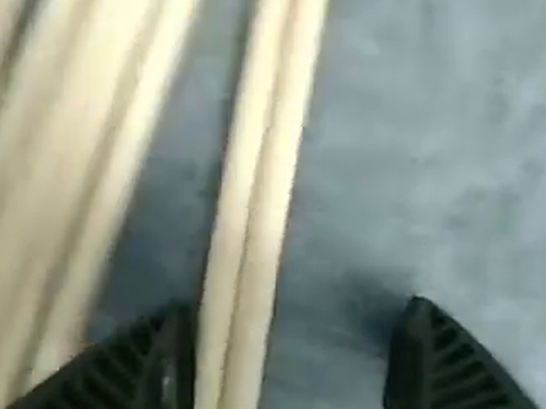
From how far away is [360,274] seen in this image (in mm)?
124

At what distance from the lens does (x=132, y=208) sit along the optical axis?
124 mm

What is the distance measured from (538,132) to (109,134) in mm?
70

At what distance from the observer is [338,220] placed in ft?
0.408

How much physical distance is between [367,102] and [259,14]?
0.075 ft

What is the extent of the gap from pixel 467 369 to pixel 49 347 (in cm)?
6.3

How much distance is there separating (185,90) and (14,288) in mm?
42

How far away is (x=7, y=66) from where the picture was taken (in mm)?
124

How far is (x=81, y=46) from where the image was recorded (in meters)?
0.123

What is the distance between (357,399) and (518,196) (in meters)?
0.042

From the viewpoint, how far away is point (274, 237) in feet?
0.398

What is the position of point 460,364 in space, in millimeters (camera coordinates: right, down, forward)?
(25, 22, 105)

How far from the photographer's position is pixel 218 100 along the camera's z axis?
12.5 cm

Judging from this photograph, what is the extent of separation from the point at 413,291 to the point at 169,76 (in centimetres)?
5.3

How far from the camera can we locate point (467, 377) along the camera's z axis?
0.338 feet

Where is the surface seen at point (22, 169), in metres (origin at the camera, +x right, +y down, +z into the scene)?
(-0.040, -0.006, 0.122)

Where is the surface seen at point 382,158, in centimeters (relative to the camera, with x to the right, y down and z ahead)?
(1.8, -0.8, 12.5)

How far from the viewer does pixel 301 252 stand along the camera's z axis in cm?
12.4
